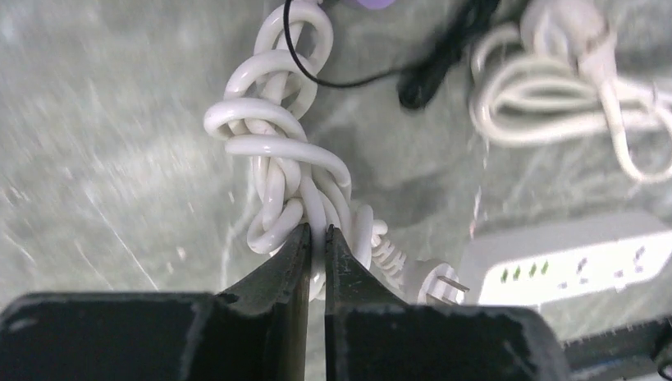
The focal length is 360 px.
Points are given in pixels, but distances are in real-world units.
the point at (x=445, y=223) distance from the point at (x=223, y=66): 6.7 in
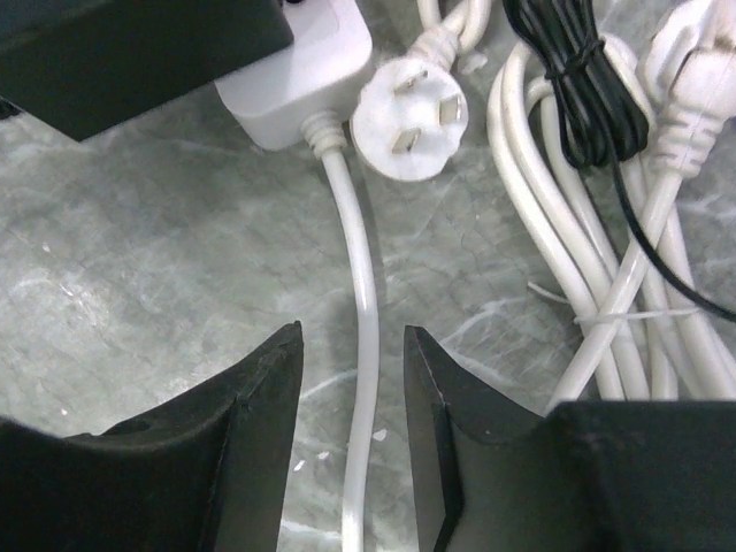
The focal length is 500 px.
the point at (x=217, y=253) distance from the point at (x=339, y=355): 2.2 in
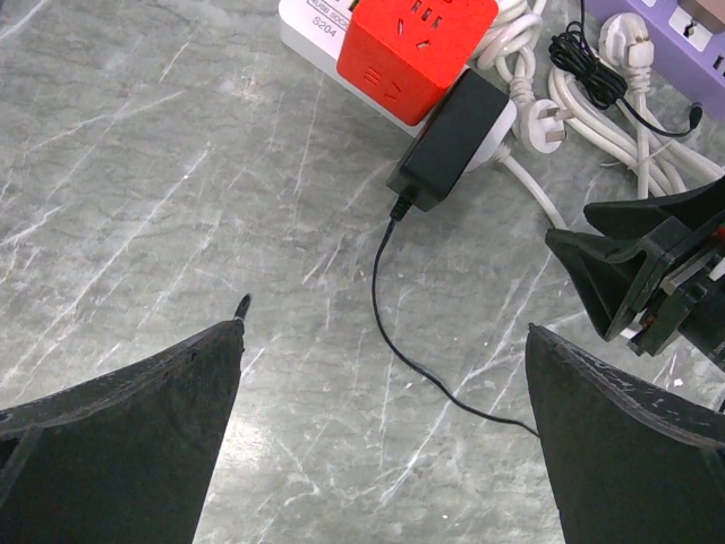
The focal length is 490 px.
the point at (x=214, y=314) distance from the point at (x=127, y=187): 3.7 in
